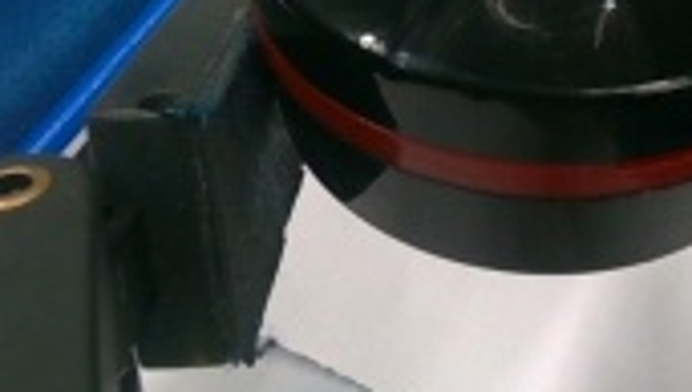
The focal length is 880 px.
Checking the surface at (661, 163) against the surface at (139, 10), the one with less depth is the surface at (661, 163).
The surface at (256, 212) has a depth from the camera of 9.1 centimetres.
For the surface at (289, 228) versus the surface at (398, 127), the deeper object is the surface at (289, 228).
